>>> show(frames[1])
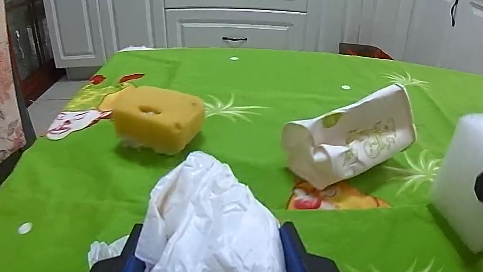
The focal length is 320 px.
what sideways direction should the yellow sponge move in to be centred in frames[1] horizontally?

Right.

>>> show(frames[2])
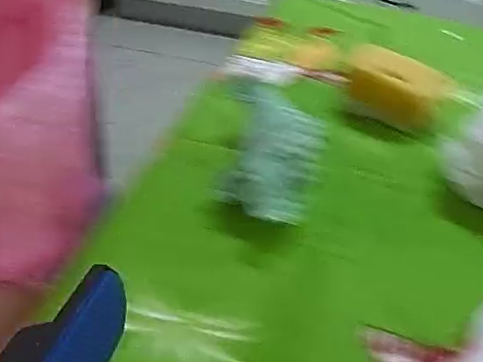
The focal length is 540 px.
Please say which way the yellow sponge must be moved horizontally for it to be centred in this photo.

Left.

